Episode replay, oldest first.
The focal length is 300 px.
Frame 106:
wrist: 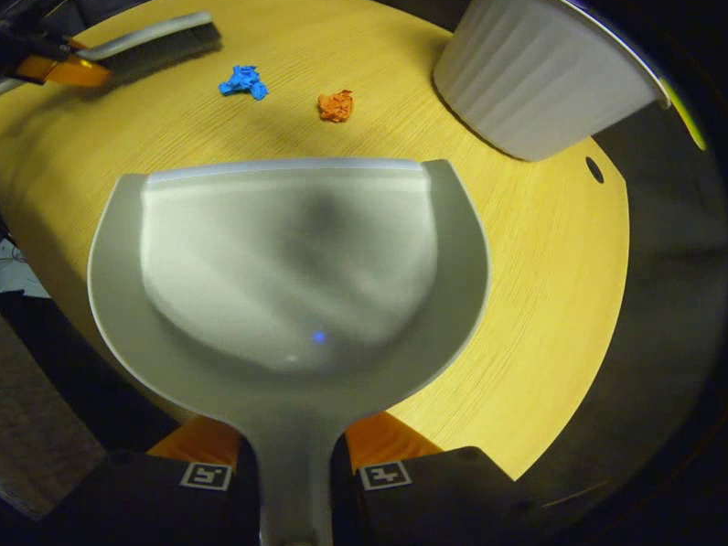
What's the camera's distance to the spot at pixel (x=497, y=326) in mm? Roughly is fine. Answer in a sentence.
From the lens, the spot at pixel (x=497, y=326) is about 233 millimetres away.
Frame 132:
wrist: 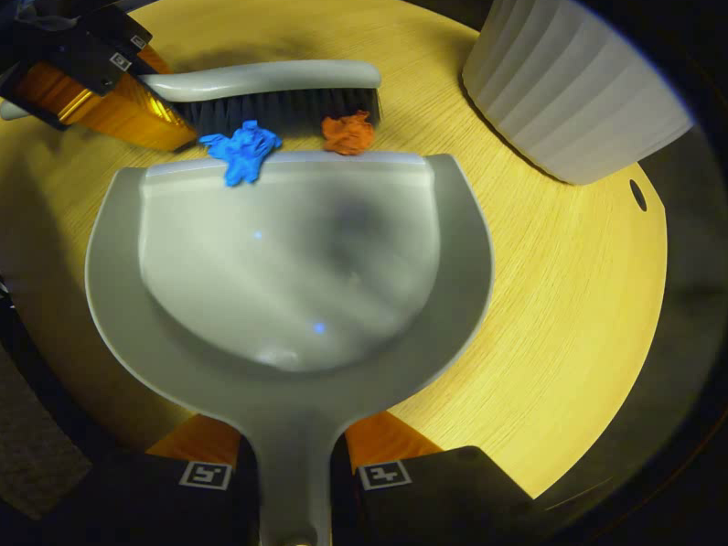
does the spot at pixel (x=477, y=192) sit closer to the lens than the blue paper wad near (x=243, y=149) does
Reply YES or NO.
NO
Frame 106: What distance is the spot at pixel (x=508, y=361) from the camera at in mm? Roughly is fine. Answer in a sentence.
The range from the camera to the spot at pixel (x=508, y=361) is 233 millimetres.
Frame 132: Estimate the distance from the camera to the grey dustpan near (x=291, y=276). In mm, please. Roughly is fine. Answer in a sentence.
From the lens, the grey dustpan near (x=291, y=276) is about 151 millimetres away.
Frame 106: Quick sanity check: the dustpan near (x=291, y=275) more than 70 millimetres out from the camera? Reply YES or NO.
YES
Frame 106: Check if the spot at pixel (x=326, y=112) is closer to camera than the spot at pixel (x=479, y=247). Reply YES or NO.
NO
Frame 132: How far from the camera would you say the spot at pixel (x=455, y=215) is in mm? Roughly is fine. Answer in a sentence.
The depth of the spot at pixel (x=455, y=215) is 157 millimetres.
